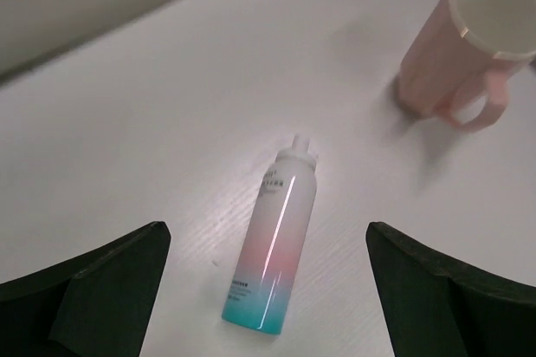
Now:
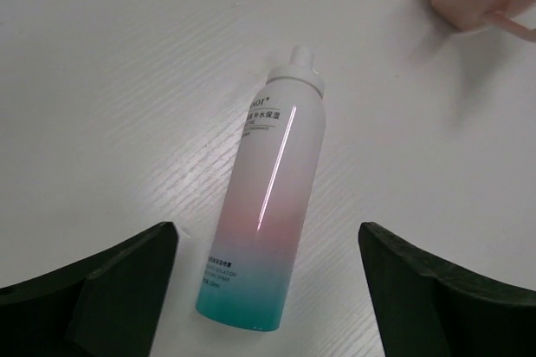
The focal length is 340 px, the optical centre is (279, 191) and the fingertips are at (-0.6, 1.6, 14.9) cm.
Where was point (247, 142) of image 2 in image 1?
[260, 201]
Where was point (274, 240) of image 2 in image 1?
[278, 270]
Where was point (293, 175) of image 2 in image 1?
[293, 226]
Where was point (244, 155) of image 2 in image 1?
[258, 210]
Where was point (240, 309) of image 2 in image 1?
[253, 315]
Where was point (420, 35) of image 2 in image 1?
[391, 121]
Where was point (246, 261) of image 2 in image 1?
[258, 283]
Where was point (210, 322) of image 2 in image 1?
[231, 326]
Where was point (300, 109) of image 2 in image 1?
[297, 179]
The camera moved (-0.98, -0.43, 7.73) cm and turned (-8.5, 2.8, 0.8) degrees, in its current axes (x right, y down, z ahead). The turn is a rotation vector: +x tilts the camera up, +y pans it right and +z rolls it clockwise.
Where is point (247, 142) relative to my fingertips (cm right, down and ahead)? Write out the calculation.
Same point in image 1: (260, 201)
Lens distortion: small, but there's too little parallax to triangulate reliably
Estimated depth ≈ 16.9 cm
Right of the camera = (x − centre x) × depth ÷ focal length = (247 − 279) × 16.9 ÷ 340 = -1.6 cm
Down from the camera = (y − centre y) × depth ÷ focal length = (142 − 191) × 16.9 ÷ 340 = -2.4 cm
Offset = (right, down, depth) − fingertips = (-1.6, -2.4, 16.9) − (-0.6, 1.6, 14.9) = (-1.0, -4.0, 2.0) cm
Between the fingers? no
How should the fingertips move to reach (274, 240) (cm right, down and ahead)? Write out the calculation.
Same point in image 1: (278, 270)
Lens distortion: small
Corrected for the turn = (278, 270) rotated by (8.5, -2.8, -0.8) degrees = (262, 218)
Disparity in y = 218 − 240 = -22 px
Pixels from centre = 218 − 191 = 27 px
Depth = (focal length × move down − pixels from centre × move ahead) ÷ disparity = (340 × (-0.43) − 27 × 7.73) ÷ (-22) = (-146.2 − 208.71) ÷ (-22) = -354.91 ÷ (-22) = 16.1 cm
Right of the camera = (x − centre x) × depth ÷ focal length = (274 − 279) × 16.1 ÷ 340 = -0.2 cm
Down from the camera = (y − centre y) × depth ÷ focal length = (240 − 191) × 16.1 ÷ 340 = 2.3 cm
Offset = (right, down, depth) − fingertips = (-0.2, 2.3, 16.1) − (-0.6, 1.6, 14.9) = (0.4, 0.7, 1.2) cm
Between the fingers? maybe
